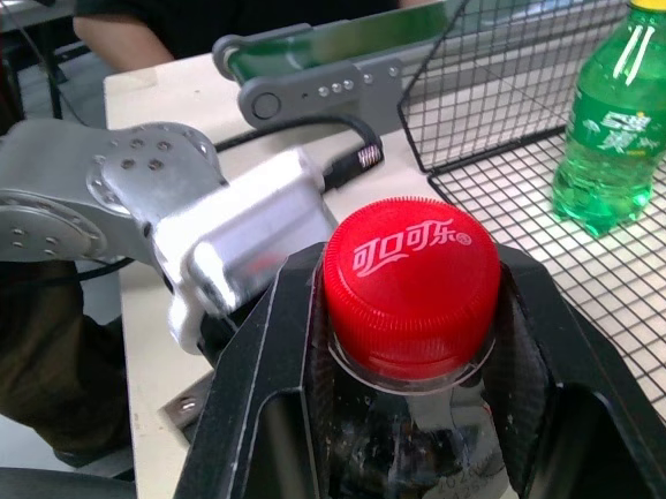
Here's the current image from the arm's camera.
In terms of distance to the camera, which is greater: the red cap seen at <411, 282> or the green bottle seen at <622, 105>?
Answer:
the green bottle
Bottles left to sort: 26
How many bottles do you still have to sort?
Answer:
26 bottles
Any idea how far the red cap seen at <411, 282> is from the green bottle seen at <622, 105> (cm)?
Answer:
23.2 cm
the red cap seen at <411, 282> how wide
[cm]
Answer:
2.8 cm
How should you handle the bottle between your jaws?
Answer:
Hold it firmly enough that it doesn't slip, but don't squeeze so hard that the bottle gets crushed.
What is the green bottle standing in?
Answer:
The green bottle is standing in a black wire mesh basket.
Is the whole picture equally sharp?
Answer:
No, the cap close to you is fairly sharp, while the grey robot arm on the left looks blurred.
